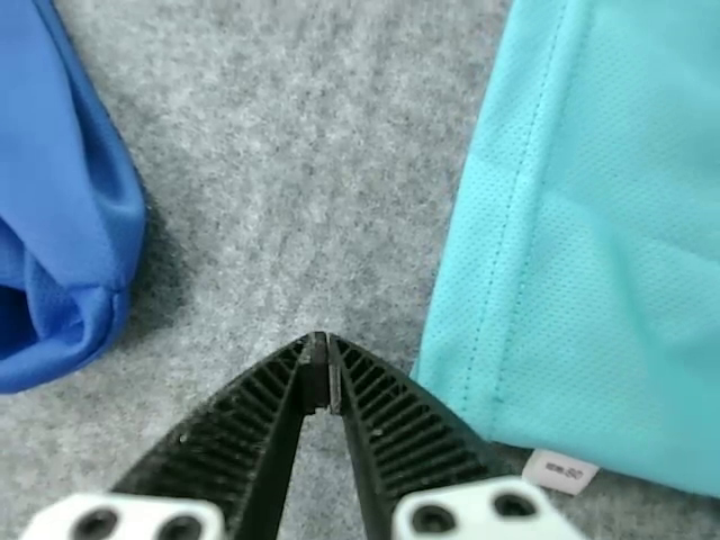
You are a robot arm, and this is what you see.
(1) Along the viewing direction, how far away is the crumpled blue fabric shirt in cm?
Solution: 11.5 centimetres.
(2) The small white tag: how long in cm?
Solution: 1.6 centimetres.
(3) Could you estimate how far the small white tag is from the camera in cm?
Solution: 12.6 centimetres.
